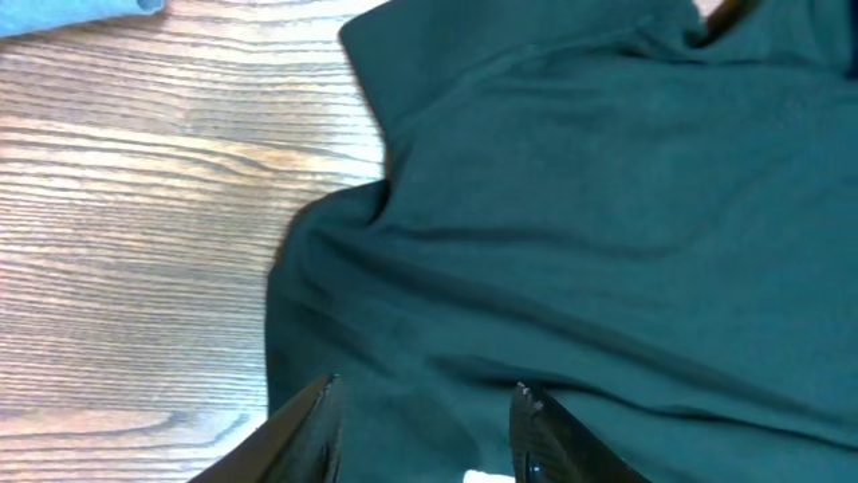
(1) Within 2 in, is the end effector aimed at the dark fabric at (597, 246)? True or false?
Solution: false
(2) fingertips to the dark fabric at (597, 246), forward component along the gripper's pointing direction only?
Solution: 16.5 cm
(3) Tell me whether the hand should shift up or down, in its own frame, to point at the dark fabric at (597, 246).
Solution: down
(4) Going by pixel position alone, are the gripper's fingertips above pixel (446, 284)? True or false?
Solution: false
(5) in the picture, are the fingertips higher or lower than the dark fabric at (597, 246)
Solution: lower
